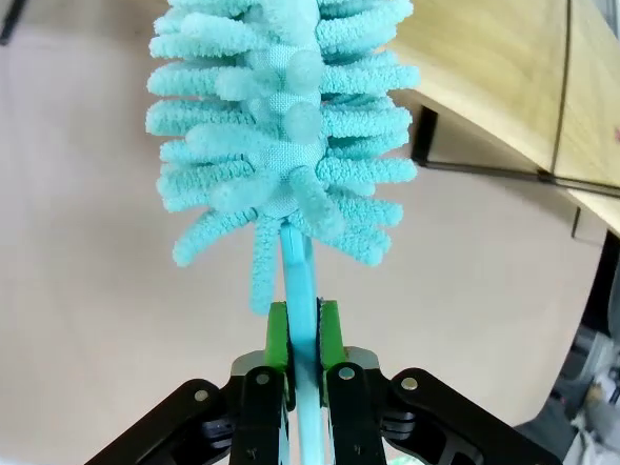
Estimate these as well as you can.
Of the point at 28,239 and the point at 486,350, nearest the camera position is the point at 28,239.
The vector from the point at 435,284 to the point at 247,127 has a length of three hundred eighty-seven millimetres.
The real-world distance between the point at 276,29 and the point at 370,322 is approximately three hundred fifty-eight millimetres.
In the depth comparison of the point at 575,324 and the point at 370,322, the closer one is the point at 370,322.
